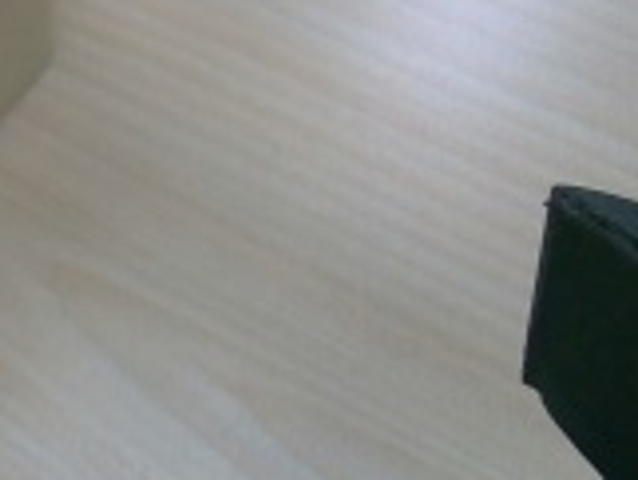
| sensor-to-point at (548, 434) distance (m) | 0.209 |
| measured distance the point at (243, 204) to the point at (548, 434) (m) | 0.089 |
| closer to viewer the point at (247, 478) vs the point at (544, 148) | point at (247, 478) |
